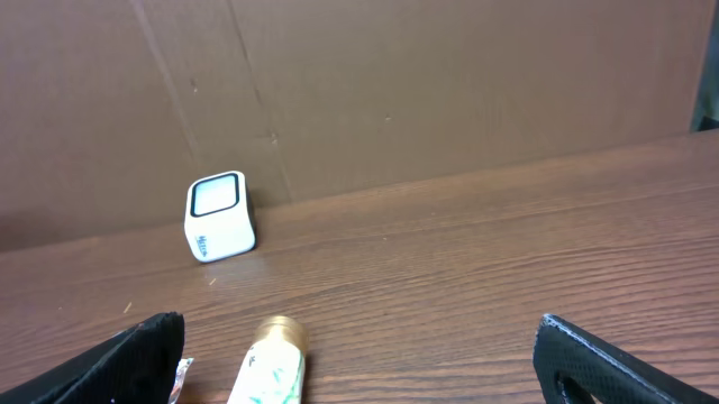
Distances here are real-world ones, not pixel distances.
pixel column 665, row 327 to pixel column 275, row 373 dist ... 308 mm.
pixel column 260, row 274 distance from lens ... 475 mm.
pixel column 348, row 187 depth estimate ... 657 mm.
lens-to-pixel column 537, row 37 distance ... 541 mm.
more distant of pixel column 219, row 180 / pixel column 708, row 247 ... Pixel column 219, row 180.
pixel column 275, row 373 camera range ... 270 mm.
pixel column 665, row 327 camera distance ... 288 mm.
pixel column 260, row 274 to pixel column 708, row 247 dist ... 490 mm.
